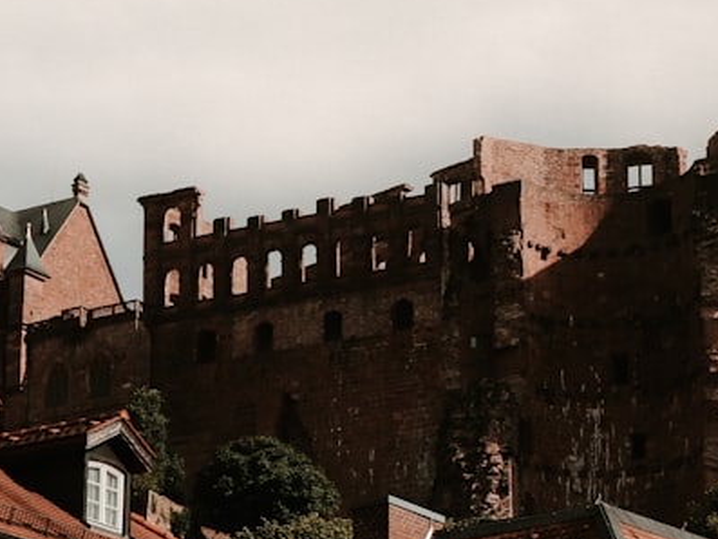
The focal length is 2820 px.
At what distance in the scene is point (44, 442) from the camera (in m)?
26.3

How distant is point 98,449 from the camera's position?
86.1ft

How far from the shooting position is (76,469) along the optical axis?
26.1 metres

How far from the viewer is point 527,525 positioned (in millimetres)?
33025

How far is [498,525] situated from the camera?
33.5 meters

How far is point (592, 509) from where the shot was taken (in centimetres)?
3258

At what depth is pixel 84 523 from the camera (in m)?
25.8

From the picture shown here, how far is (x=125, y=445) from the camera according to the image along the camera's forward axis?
26.6 meters
